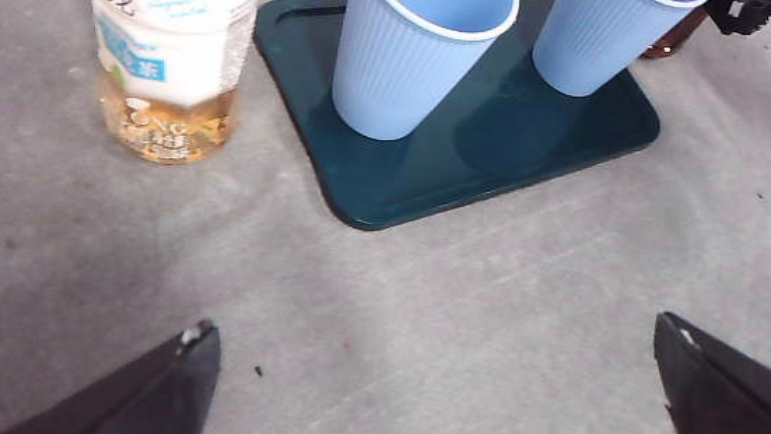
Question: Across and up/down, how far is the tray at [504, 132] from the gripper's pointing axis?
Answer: Right: 4.2 centimeters, then down: 4.5 centimeters.

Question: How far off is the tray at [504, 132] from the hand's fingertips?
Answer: 30.6 centimeters.

